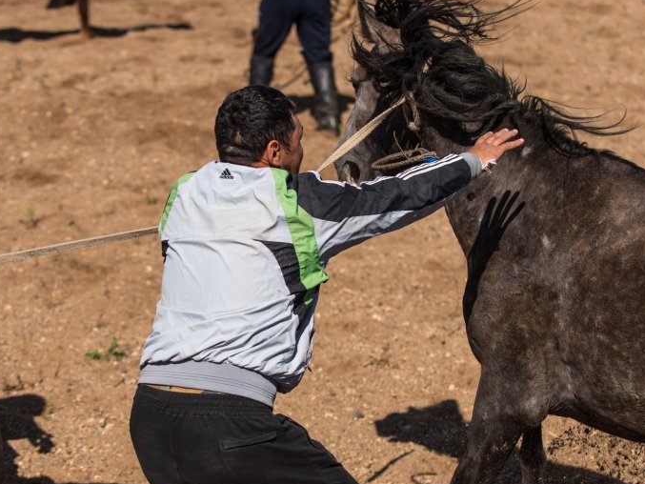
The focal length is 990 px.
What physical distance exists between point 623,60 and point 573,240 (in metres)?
8.04

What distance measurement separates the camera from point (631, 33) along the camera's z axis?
12109 mm

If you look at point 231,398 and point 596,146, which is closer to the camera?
point 231,398

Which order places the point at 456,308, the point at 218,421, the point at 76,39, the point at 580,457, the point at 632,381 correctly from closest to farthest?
the point at 218,421 < the point at 632,381 < the point at 580,457 < the point at 456,308 < the point at 76,39

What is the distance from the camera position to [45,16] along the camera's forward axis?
41.2ft

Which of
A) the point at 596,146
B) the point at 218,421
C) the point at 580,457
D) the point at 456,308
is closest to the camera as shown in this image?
the point at 218,421

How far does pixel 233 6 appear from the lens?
525 inches

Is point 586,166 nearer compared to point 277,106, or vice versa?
point 277,106

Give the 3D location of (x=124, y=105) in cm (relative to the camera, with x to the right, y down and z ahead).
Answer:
(-189, -130, 936)

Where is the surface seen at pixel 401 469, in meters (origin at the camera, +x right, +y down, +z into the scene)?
(0.39, 1.11, 4.85)

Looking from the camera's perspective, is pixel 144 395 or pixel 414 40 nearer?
pixel 144 395

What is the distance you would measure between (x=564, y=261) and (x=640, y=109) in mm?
6571

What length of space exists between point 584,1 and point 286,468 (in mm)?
12159

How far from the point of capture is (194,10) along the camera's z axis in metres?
13.0

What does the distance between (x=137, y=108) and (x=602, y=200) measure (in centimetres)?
636

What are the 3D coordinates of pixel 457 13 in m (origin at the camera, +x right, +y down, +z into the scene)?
(0.55, -0.94, 4.12)

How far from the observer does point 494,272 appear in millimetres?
3809

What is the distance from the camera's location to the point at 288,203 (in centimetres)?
288

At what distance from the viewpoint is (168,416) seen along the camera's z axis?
2.83 metres

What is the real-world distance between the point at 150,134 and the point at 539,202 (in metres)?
5.55

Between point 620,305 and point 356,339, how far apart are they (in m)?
2.68

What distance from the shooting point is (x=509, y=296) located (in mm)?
3742

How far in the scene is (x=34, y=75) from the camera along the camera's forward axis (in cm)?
1008
